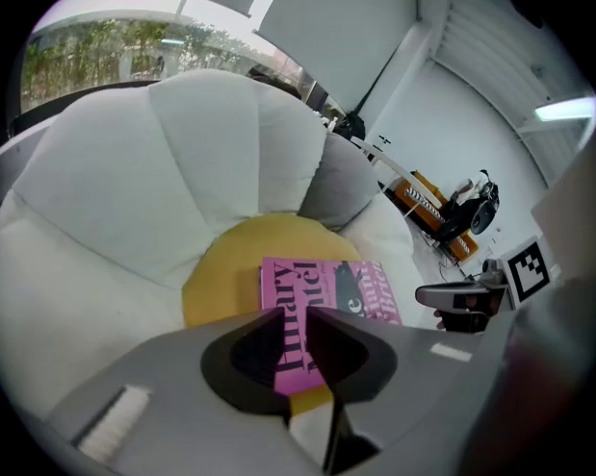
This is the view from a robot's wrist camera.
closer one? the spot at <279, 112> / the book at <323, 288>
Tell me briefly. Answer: I'd say the book at <323, 288>.
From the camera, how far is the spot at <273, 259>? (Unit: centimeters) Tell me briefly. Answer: 19.0 cm.
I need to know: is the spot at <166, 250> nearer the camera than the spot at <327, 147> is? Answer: Yes.
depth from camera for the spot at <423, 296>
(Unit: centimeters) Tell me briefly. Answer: The spot at <423, 296> sits about 15.7 cm away.
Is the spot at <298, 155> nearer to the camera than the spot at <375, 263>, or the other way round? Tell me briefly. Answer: The spot at <375, 263> sits closer.
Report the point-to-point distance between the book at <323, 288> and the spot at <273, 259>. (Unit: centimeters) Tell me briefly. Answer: Best guess: 8.1 cm.
